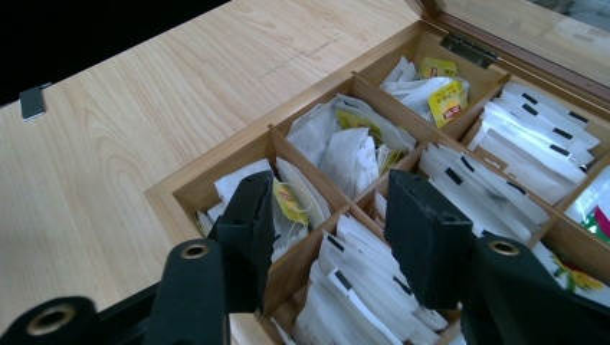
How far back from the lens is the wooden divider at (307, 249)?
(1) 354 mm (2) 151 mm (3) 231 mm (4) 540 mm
(2)
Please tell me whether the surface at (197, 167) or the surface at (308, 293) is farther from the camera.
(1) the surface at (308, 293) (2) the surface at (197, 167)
(2)
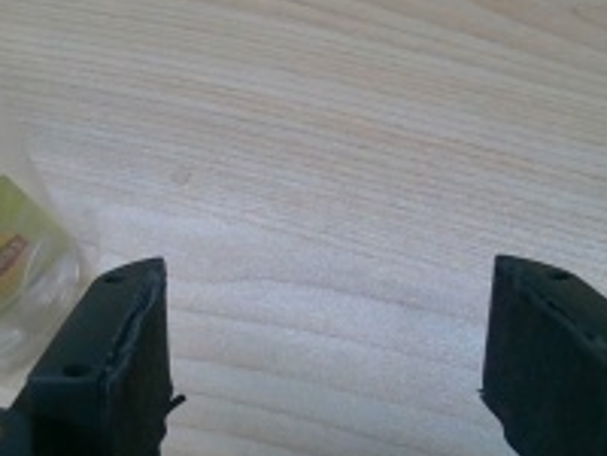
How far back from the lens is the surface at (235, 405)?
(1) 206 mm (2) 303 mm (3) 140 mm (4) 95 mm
(3)
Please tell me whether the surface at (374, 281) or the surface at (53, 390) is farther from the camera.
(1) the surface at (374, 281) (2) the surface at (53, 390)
(1)
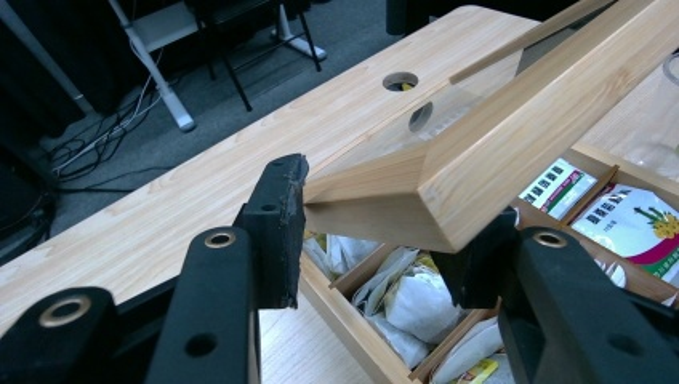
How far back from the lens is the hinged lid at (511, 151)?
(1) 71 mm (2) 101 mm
(1)
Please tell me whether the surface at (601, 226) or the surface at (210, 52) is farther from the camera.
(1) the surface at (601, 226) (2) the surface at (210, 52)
(2)
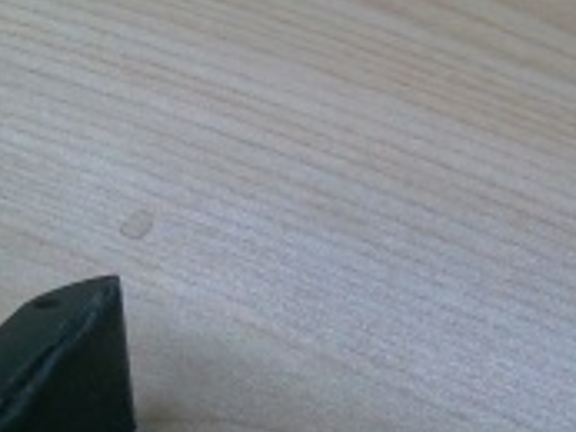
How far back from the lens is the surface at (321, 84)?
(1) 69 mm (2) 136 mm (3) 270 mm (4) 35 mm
(2)
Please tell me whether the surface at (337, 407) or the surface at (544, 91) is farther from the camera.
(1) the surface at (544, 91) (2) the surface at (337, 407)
(1)
